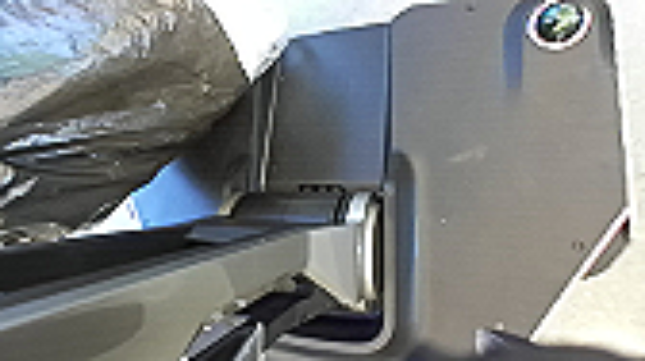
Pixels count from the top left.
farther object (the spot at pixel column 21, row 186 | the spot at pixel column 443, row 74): spot at pixel column 443, row 74
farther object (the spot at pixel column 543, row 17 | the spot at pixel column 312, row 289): spot at pixel column 543, row 17
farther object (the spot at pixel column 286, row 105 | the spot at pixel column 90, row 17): spot at pixel column 286, row 105
